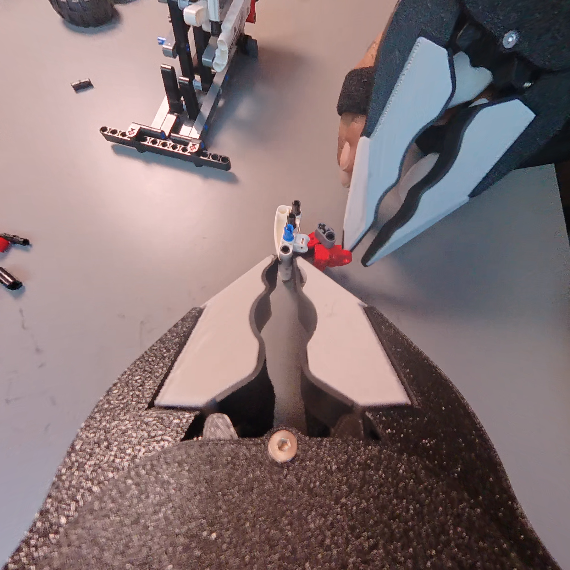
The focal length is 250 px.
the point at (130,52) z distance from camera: 0.252 m
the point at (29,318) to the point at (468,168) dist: 0.261 m
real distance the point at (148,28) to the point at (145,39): 0.020 m
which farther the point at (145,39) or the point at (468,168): the point at (145,39)
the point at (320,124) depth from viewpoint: 0.232 m
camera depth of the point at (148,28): 0.267 m
